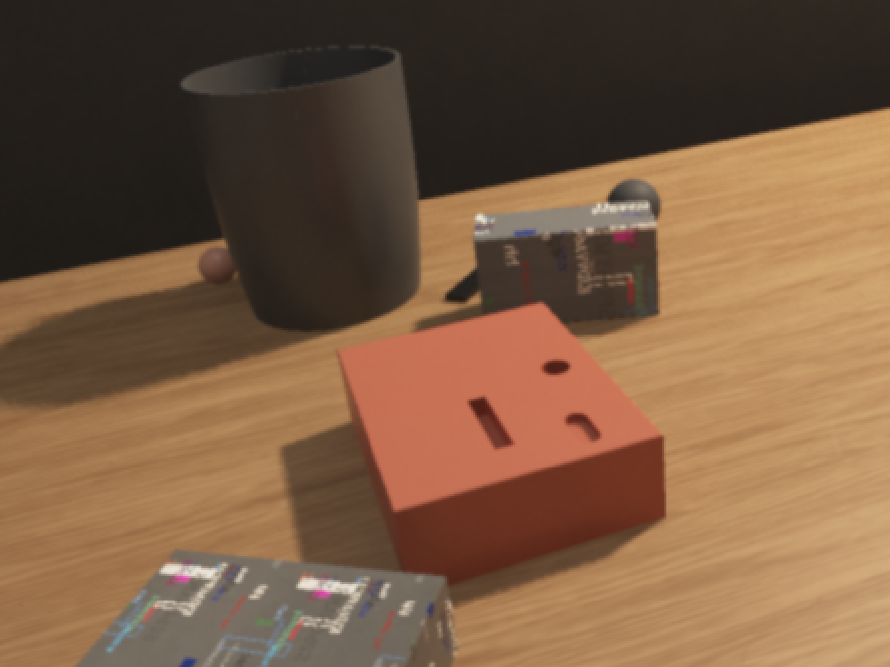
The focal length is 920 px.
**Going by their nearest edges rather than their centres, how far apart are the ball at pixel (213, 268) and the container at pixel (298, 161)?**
2.4 centimeters

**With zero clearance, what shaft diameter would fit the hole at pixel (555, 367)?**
1.4 centimeters

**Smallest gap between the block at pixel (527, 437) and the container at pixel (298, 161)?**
10.6 centimeters

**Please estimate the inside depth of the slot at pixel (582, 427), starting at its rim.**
0.4 centimeters

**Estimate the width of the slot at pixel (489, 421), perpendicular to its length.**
0.8 centimeters

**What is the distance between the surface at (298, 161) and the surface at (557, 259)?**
15.7 centimeters

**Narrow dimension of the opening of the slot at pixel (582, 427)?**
1.0 centimeters

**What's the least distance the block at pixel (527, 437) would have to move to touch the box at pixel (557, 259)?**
5.5 centimeters

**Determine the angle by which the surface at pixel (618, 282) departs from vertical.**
0°

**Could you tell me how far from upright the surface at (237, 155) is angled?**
1°

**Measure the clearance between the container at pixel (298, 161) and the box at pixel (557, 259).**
4.4 centimeters

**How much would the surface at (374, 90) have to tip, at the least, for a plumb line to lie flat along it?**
0°

